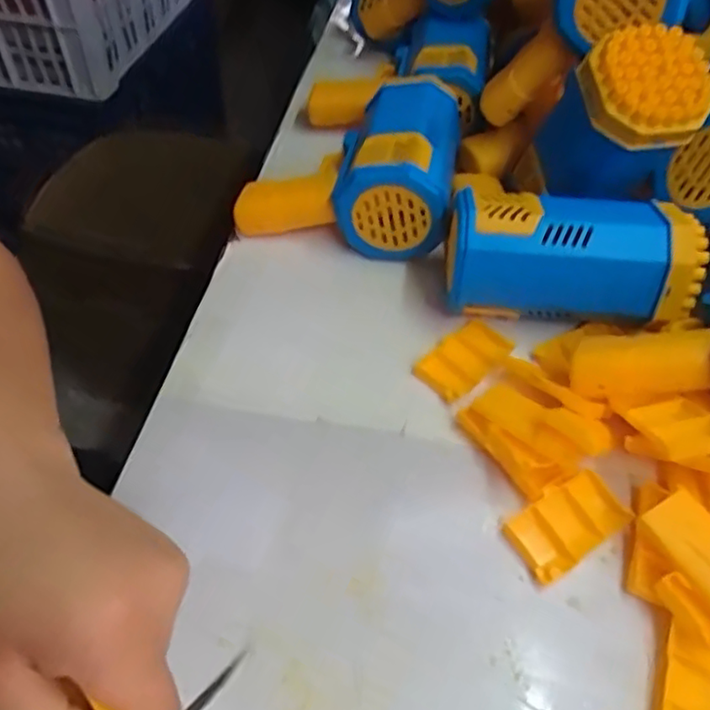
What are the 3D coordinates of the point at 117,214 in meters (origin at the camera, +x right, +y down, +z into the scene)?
(-0.389, -0.230, 1.033)

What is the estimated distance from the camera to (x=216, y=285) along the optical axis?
0.430 meters

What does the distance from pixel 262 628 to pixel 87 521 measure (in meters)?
0.121

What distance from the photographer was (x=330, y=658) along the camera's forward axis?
294 millimetres

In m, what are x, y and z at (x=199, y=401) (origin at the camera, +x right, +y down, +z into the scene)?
(-0.092, 0.027, 0.376)

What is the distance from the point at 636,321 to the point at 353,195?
0.660ft

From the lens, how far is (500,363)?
399 millimetres

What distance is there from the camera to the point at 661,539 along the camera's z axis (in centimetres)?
31.0

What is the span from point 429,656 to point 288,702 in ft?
0.217

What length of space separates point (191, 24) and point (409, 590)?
1580 millimetres

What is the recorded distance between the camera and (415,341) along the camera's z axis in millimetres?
413

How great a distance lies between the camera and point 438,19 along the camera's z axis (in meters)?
0.568

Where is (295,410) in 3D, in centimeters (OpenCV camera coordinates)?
(-3.5, 3.3, 37.9)

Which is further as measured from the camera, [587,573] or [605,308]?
[605,308]

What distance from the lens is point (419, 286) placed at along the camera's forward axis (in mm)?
449

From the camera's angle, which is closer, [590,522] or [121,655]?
[121,655]

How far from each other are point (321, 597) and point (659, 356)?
0.223 meters

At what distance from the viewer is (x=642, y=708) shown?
0.929 feet

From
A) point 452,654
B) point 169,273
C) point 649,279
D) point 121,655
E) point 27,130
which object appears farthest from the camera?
point 27,130

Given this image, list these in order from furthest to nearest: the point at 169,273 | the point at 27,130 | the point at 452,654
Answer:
the point at 27,130, the point at 169,273, the point at 452,654

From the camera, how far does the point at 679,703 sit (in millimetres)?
282

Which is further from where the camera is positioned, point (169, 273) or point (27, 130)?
point (27, 130)

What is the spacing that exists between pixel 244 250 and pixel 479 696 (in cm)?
32.1
